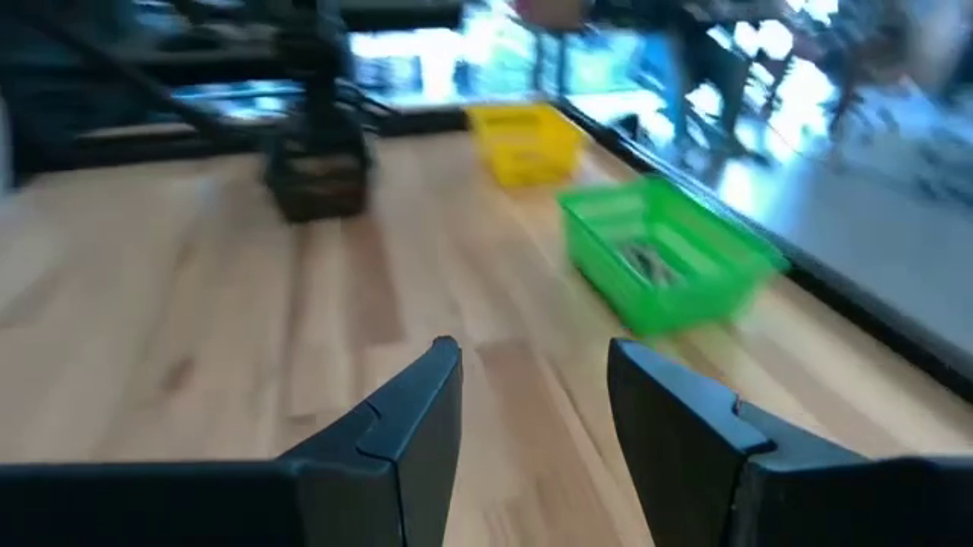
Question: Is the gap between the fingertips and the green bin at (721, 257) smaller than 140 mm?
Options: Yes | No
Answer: No

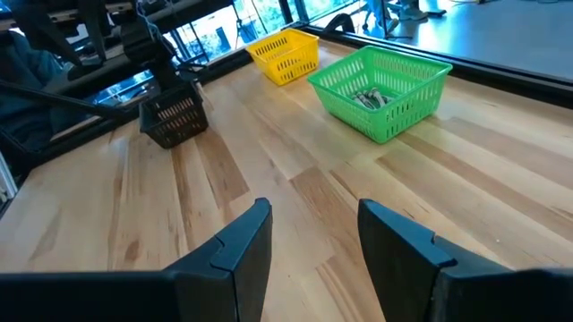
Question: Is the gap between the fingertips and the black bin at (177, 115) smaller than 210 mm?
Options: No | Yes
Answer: No

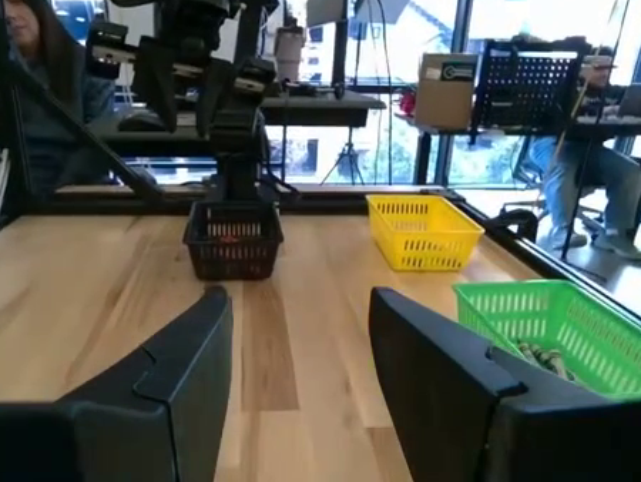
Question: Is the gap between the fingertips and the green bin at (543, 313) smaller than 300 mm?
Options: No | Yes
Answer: No

